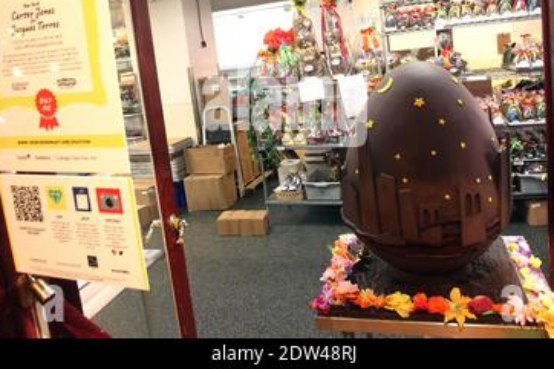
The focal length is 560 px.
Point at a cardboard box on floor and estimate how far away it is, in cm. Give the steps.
Position in the image: (242, 222)
Opposite edges: (216, 224), (267, 221)
Apparent size = sqrt((267 - 216)^2 + (224 - 221)^2) = 51 px
Real size: about 42.0 cm
Distance = focal length * real size / apparent size = 560 * 42.0 / 51 = 461.2 cm
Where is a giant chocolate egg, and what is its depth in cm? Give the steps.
Position in the image: (426, 173)
Opposite edges: (420, 63), (432, 271)
Apparent size = sqrt((432 - 420)^2 + (271 - 63)^2) = 208 px
Real size: about 68.0 cm
Distance = focal length * real size / apparent size = 560 * 68.0 / 208 = 183.1 cm
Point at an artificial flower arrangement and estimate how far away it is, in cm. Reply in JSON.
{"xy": [455, 302], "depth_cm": 179.9}
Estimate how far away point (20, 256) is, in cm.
208.4
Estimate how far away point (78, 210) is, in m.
1.97
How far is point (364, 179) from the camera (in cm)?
184.4
